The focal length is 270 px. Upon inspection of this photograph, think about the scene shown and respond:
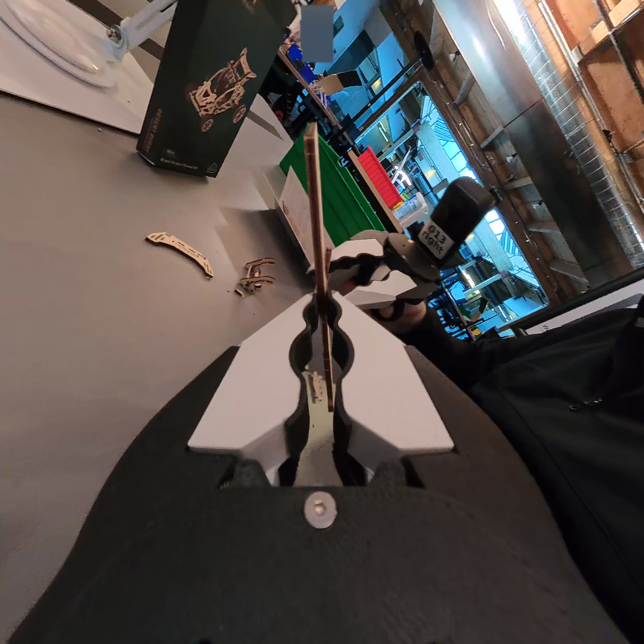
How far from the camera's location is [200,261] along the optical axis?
24.4 cm

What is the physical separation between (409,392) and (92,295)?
7.29 inches

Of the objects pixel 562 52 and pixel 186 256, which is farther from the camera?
pixel 562 52

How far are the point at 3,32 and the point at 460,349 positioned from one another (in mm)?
590

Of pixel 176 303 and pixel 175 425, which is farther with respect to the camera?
pixel 176 303

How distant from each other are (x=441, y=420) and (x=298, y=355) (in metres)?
0.05

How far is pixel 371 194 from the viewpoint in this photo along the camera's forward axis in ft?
6.14

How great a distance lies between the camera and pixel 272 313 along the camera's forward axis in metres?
0.30

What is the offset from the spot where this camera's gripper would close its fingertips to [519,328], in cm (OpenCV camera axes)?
(51.1, 3.3, 54.8)

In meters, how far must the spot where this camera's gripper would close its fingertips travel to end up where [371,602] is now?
0.13

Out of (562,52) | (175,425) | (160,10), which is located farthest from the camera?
(562,52)

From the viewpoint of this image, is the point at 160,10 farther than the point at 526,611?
Yes

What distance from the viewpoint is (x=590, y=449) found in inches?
9.57

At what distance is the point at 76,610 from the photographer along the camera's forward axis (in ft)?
0.13

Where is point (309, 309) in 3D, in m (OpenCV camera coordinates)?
(-0.005, -0.006, 0.117)

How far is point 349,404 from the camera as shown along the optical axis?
0.242 ft

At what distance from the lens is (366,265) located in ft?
0.94

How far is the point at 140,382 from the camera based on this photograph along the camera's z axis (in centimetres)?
15.8

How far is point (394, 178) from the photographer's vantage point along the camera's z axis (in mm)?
3288

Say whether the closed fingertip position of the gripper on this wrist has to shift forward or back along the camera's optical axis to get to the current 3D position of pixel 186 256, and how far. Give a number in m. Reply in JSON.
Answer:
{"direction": "forward", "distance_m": 0.088}

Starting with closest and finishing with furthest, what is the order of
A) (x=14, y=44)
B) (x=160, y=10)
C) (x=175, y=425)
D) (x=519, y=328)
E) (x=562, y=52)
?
1. (x=175, y=425)
2. (x=14, y=44)
3. (x=160, y=10)
4. (x=519, y=328)
5. (x=562, y=52)

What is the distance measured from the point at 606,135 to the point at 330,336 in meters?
4.56

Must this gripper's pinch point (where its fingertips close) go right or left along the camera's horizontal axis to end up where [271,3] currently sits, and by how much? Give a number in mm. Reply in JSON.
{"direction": "left", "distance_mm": 43}

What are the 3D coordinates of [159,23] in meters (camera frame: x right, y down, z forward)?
(-0.165, -0.303, 0.274)

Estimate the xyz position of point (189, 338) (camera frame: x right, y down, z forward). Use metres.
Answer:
(-0.097, 0.012, 0.198)

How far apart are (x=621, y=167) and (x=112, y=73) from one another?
14.832ft

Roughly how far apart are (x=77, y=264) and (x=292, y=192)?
1.023 feet
